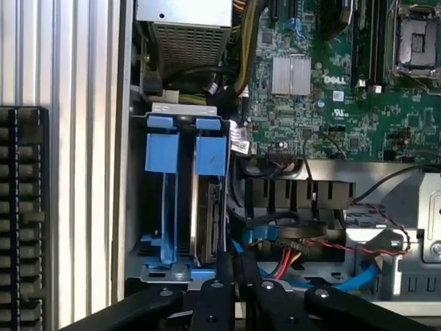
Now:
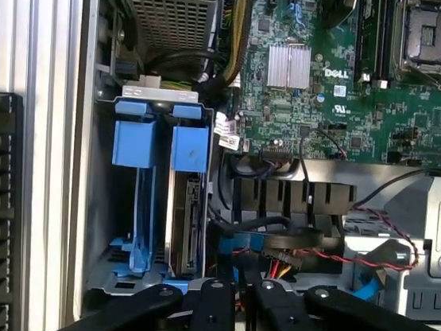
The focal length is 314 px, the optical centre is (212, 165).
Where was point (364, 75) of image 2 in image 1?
[360, 81]
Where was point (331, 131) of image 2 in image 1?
[331, 133]
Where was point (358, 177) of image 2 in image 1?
[357, 175]
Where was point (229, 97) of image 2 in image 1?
[238, 105]
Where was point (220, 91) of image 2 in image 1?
[231, 101]
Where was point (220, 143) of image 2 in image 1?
[232, 148]
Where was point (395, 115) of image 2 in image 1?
[389, 117]
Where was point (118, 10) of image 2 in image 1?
[144, 37]
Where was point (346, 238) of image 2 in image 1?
[348, 230]
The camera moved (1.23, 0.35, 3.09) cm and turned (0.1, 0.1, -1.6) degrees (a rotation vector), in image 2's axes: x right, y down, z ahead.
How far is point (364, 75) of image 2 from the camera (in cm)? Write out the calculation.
Match in image 1: (360, 81)
Lens distortion: small
Corrected for the turn = (360, 81) rotated by (-0.1, -0.1, 1.6) degrees = (362, 86)
Shift in y = 86 − 75 = 11 px
Pixels from centre = 86 − 165 = -79 px
Depth = (focal length × move down − pixels from centre × move ahead) / shift = (314 × 0.35 − (-79) × 3.09) / 11 = (109.9 − (-244.11)) / 11 = 354.01 / 11 = 32.2 cm
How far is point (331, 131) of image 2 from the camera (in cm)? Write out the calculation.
Match in image 1: (331, 133)
Lens distortion: small
Corrected for the turn = (331, 133) rotated by (-0.1, -0.1, 1.6) degrees = (331, 137)
Shift in y = 137 − 131 = 6 px, too small to triangulate
Estimated depth ≈ 33.7 cm
